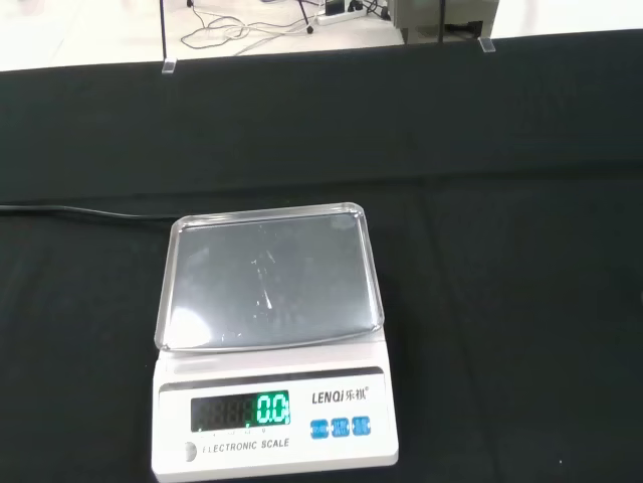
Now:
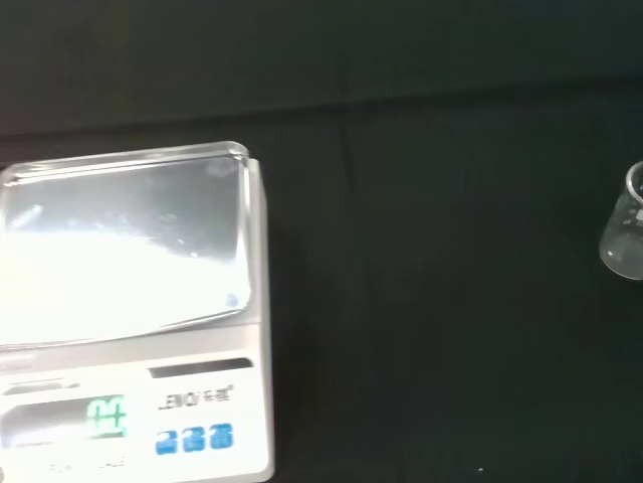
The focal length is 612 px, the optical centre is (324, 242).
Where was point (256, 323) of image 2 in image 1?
[383, 341]
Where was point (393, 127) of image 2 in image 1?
[463, 195]
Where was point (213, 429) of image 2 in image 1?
[355, 420]
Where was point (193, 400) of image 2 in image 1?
[338, 397]
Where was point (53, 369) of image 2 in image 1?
[232, 370]
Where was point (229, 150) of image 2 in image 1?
[348, 209]
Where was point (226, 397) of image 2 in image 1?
[363, 396]
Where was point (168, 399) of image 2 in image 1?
[320, 396]
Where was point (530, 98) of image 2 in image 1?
[576, 175]
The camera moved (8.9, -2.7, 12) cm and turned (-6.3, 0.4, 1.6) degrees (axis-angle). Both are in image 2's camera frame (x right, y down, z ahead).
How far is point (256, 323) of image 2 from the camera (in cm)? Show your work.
Same point in image 1: (383, 341)
Lens distortion: small
Corrected for the turn = (383, 341) rotated by (6.3, -0.4, -1.6) degrees = (380, 271)
Shift in x = 380 − 256 = 124 px
Pixels from centre = 380 − 324 = 56 px
Depth = (focal length × move right − pixels from centre × move ahead) ÷ shift = (612 × 8.9 − 56 × 12) ÷ 124 = (5446.8 − 672) ÷ 124 = 4774.8 ÷ 124 = 38.5 cm
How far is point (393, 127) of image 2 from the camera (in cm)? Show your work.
Same point in image 1: (463, 195)
Lens distortion: small
Corrected for the turn = (463, 195) rotated by (6.3, -0.4, -1.6) degrees = (458, 123)
Shift in x = 458 − 393 = 65 px
Pixels from centre = 458 − 324 = 134 px
Depth = (focal length × move right − pixels from centre × move ahead) ÷ shift = (612 × 8.9 − 134 × 12) ÷ 65 = (5446.8 − 1608) ÷ 65 = 3838.8 ÷ 65 = 59.1 cm
